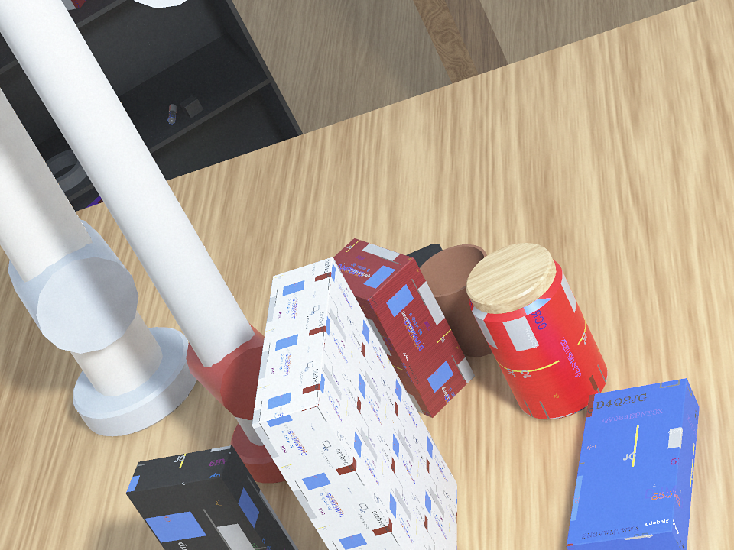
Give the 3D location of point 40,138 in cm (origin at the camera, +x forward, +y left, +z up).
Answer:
(363.4, 63.4, 26.5)

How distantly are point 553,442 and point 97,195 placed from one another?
2.170 metres

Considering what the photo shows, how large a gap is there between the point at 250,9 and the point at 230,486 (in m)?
2.939

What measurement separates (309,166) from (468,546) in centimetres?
74.4

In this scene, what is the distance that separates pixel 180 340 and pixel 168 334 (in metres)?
0.023

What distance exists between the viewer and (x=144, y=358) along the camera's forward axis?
198.0 cm

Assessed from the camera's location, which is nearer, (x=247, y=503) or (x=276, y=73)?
(x=247, y=503)

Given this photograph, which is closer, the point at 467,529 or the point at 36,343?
the point at 467,529

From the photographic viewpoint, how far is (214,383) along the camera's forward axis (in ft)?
5.749

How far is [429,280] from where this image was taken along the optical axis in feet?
6.036

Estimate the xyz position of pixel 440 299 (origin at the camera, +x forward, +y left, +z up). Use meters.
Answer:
(1.788, -0.070, -0.024)

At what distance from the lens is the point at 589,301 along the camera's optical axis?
183.7 centimetres

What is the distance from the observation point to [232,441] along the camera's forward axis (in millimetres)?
1843

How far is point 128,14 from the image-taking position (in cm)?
358.6

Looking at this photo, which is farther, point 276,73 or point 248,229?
point 276,73

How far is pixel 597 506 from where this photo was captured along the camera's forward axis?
155.7 cm

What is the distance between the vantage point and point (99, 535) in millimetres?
1873
